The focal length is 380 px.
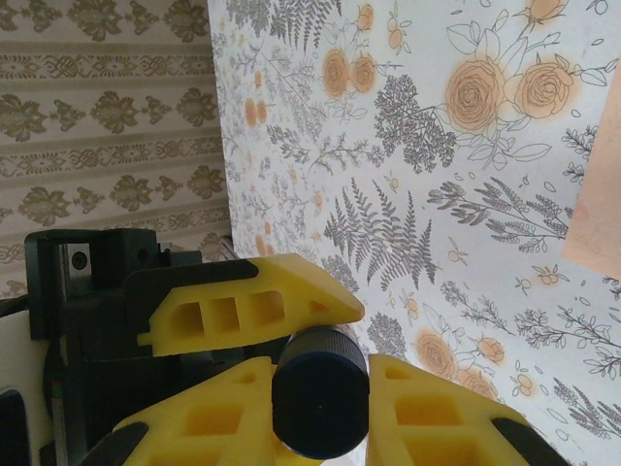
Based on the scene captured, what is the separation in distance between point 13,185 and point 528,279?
28.06 inches

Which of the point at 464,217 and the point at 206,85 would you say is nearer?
the point at 464,217

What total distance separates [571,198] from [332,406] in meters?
0.17

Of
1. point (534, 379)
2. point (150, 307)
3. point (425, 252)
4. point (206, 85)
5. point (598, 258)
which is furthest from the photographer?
point (206, 85)

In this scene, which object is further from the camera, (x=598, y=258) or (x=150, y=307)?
(x=598, y=258)

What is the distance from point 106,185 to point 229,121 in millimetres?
252

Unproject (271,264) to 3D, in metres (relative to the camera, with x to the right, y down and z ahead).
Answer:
(-0.013, 0.010, 0.115)

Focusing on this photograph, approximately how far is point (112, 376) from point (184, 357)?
1.43 inches

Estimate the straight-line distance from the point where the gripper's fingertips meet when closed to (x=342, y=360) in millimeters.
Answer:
13

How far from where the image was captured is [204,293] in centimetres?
11.3

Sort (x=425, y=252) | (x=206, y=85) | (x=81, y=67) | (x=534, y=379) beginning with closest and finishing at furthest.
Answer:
1. (x=534, y=379)
2. (x=425, y=252)
3. (x=81, y=67)
4. (x=206, y=85)

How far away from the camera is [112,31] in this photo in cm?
59.2

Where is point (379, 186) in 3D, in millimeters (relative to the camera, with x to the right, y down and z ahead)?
(55, -38, 315)

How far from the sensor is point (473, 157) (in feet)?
0.75

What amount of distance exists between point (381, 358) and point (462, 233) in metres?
0.18

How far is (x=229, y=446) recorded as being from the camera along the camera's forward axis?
5.8 centimetres

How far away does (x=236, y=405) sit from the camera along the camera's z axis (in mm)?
69

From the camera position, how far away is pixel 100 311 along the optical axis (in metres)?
0.11

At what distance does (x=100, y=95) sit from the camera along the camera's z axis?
611mm

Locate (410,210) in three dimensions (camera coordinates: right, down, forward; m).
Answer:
(0.074, -0.017, 0.288)

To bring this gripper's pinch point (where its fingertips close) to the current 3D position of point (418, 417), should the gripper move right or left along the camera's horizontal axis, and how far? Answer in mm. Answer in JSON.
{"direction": "right", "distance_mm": 19}

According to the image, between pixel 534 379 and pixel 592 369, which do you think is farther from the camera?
pixel 534 379

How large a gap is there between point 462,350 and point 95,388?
237 millimetres

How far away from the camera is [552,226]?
19.7 cm

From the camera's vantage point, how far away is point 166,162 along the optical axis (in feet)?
2.28

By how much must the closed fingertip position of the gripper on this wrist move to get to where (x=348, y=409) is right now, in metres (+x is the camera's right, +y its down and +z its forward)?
(0.007, 0.004, -0.009)

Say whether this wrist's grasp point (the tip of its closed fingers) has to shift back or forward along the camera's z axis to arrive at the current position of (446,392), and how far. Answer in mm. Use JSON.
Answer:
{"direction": "back", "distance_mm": 21}
